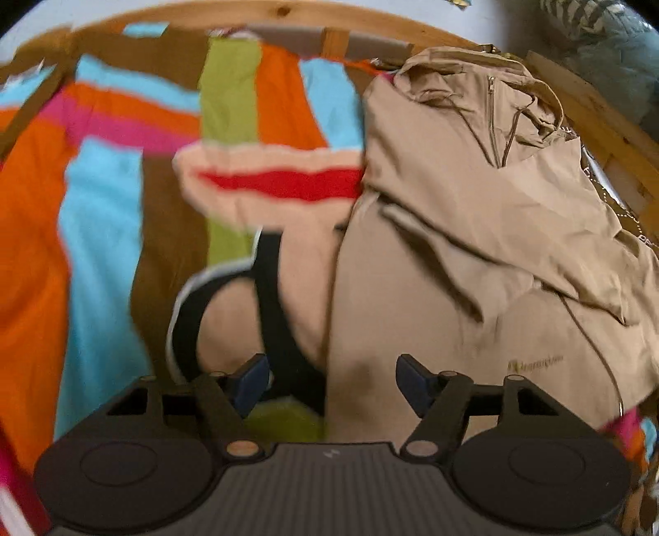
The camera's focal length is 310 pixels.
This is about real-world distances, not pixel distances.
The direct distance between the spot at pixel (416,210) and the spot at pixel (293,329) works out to 165 millimeters.
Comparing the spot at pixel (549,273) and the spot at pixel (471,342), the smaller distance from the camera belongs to the spot at pixel (471,342).
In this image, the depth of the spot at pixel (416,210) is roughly 281 millimeters.
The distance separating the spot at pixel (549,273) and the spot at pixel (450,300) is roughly 138 millimeters.
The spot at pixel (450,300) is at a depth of 247 millimeters.
